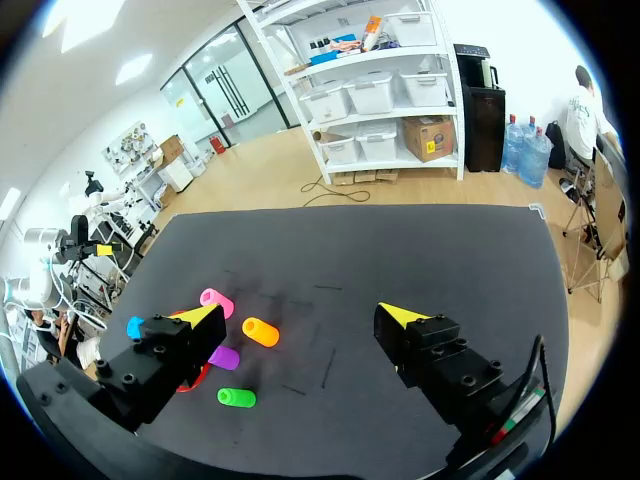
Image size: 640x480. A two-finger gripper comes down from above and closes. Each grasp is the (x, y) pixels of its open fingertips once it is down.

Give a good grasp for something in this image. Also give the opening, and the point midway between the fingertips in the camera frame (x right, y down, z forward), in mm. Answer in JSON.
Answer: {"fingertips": [[256, 348], [271, 318]], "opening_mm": 50, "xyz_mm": [-61, 142, 271]}

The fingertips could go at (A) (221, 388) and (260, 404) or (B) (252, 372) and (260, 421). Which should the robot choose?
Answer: A

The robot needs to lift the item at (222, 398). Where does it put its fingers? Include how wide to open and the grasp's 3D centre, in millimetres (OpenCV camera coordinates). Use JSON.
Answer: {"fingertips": [[239, 382], [240, 414]], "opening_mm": 49, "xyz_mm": [-91, 222, 210]}

